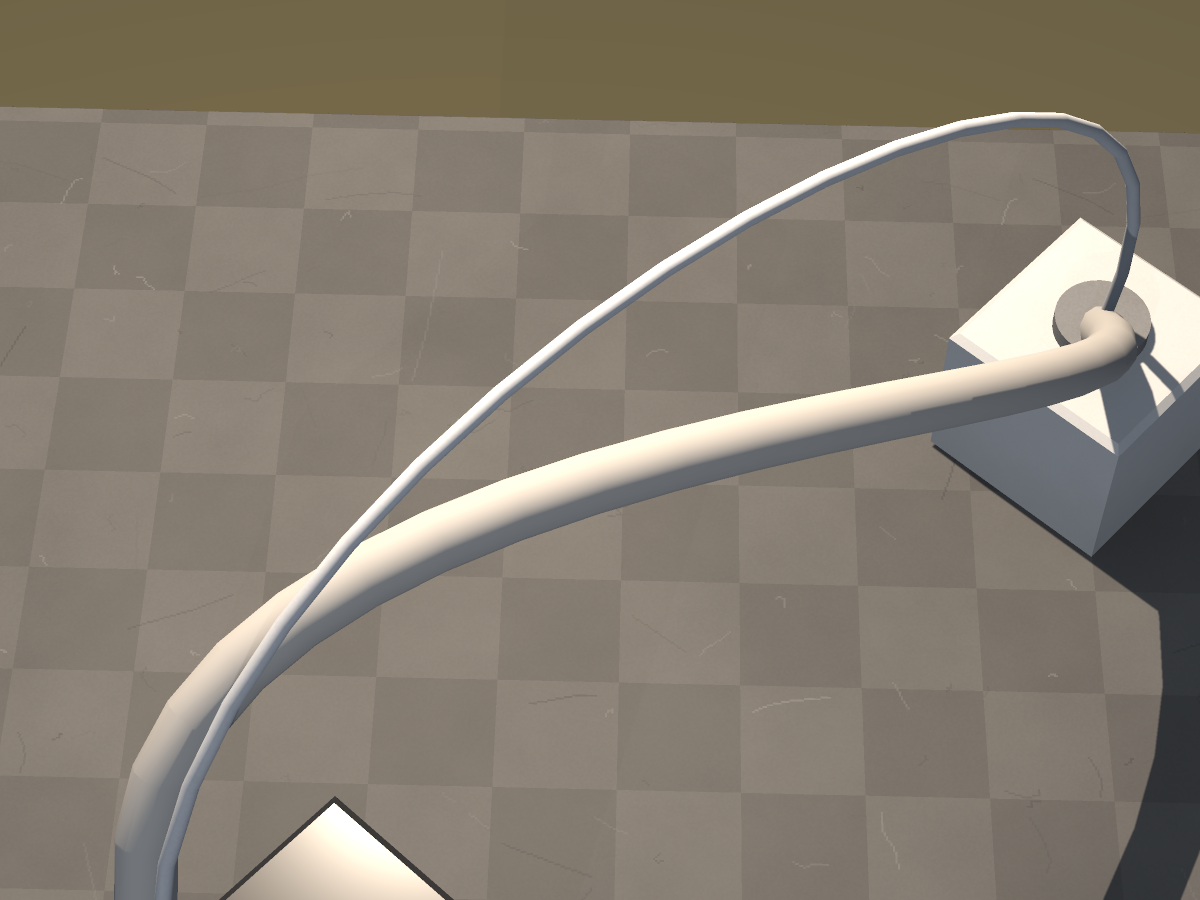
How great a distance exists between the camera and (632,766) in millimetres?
761

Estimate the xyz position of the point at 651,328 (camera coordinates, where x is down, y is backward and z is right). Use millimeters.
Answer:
(-36, -845, 15)

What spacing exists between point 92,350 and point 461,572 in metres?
0.13

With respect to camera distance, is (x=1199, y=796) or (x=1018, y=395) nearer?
(x=1018, y=395)

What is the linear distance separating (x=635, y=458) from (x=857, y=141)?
324 millimetres

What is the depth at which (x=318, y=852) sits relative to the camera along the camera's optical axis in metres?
0.63

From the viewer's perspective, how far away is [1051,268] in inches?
31.21

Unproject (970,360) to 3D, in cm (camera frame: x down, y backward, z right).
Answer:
(-2.4, -78.0, 10.0)

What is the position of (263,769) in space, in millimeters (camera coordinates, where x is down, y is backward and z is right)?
(84, -759, -89)

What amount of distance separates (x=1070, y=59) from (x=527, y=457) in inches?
53.22

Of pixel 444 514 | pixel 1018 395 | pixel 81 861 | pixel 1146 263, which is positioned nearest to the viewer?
pixel 444 514

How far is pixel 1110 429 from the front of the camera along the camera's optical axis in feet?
2.50

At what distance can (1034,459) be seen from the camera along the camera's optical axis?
78.8 cm

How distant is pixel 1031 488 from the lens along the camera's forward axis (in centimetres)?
79.8

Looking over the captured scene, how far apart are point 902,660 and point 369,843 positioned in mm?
204

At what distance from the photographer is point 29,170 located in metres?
0.88

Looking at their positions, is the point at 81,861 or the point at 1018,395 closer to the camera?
the point at 1018,395

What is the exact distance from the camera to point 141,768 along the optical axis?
0.57 m

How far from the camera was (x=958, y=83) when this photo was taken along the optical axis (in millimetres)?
2074

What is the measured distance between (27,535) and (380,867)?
0.22m

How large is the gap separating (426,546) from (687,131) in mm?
348

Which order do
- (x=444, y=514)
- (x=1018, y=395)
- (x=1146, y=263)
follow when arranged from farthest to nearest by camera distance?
(x=1146, y=263) > (x=1018, y=395) > (x=444, y=514)
